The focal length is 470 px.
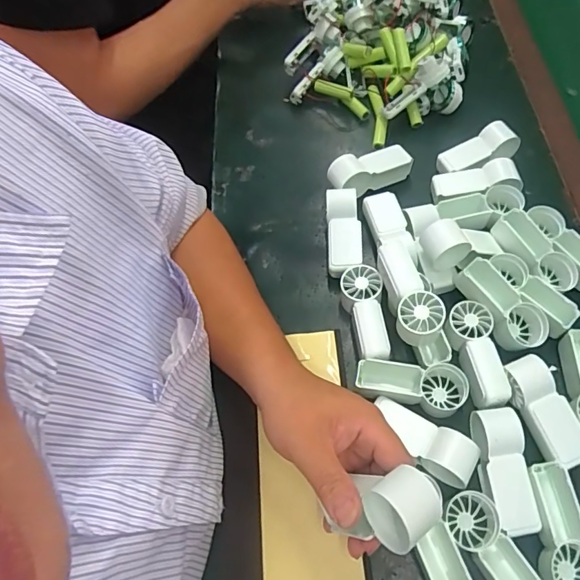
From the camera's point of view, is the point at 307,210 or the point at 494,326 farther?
the point at 307,210

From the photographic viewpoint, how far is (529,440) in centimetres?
35.7

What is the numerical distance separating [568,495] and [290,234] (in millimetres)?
348

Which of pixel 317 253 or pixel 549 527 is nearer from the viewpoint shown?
pixel 549 527

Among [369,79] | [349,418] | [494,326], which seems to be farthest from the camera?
[369,79]

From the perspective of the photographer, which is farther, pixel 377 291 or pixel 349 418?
pixel 377 291

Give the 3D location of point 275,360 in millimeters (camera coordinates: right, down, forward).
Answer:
(-9, 52, 357)

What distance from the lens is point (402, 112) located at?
55.3 centimetres

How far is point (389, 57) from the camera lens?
55.7cm

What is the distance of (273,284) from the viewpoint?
48.0 centimetres

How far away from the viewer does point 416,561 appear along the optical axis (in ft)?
1.14

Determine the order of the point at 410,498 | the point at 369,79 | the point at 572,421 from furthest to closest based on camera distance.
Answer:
the point at 369,79
the point at 572,421
the point at 410,498

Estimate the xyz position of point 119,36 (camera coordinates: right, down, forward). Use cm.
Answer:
(-18.0, -27.4, 53.7)

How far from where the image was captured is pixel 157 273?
330mm

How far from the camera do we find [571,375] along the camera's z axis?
387 millimetres

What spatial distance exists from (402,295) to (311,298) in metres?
0.11

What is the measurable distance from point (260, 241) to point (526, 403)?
0.31 m

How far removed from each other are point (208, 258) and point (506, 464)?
297 millimetres

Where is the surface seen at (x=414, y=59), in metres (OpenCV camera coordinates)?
(0.149, -0.274, 0.540)

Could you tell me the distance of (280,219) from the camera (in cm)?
51.8

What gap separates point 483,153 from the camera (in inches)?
19.35

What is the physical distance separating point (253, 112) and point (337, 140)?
0.393ft

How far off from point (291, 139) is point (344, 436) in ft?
1.26
